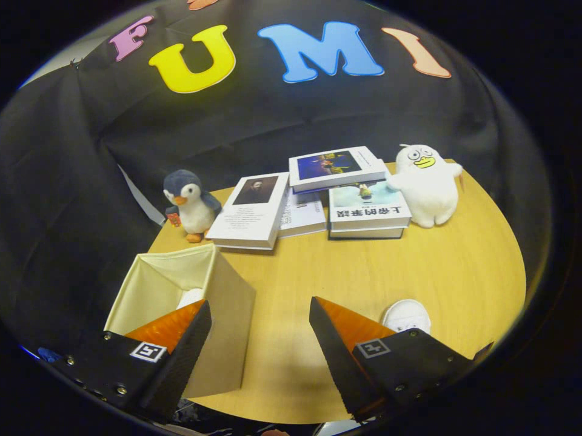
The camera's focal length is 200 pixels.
What's the depth of the storage box located at 230,315 in this frame (meters)? -> 0.251
Taking depth into account, what's the distance between the white duck located at 425,181 and the spot at 348,286 (meters)? -> 0.285
Say the depth of the white duck located at 425,181. In meters, please. -> 0.333
Pick the nearer of the spot at 215,307 and the spot at 330,185. -> spot at 215,307
So is the penguin located at 191,204 further from the camera than 0.8 metres, would you say? -> No.
Tell me the distance between the camera and the spot at 339,299. In meters, please. -> 0.326
